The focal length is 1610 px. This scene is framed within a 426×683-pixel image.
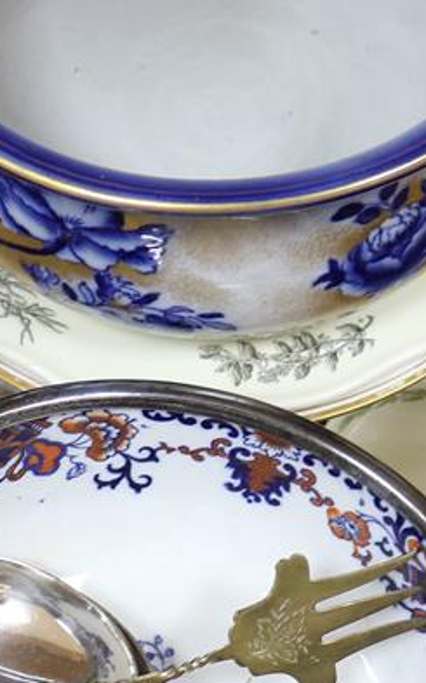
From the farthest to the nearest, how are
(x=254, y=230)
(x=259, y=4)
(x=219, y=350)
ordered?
(x=259, y=4) → (x=219, y=350) → (x=254, y=230)

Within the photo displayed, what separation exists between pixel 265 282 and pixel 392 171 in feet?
0.16

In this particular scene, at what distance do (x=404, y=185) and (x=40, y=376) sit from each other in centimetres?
13

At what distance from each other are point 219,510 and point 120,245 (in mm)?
102

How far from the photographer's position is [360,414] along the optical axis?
1.76ft

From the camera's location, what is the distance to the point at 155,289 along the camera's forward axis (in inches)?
16.9

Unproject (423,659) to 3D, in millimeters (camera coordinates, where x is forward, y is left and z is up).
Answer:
(447, -59, -89)

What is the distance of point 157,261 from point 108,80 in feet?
0.53

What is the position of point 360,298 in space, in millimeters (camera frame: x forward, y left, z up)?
(448, -41, 12)

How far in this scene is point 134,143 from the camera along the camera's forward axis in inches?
21.6

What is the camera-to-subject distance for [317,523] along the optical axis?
466mm

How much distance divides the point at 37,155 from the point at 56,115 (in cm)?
15

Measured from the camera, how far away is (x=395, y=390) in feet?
1.55

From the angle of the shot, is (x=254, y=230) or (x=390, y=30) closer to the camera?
(x=254, y=230)

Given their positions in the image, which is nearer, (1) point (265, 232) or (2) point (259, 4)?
(1) point (265, 232)

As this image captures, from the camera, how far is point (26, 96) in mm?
548

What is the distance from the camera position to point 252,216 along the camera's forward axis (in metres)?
0.40

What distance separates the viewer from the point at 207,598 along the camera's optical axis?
1.55ft

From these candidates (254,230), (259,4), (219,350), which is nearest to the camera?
(254,230)

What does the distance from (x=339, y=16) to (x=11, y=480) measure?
0.21 metres

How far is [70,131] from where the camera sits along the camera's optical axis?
1.79 ft

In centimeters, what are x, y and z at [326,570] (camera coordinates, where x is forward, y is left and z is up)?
(46, -3, -7)
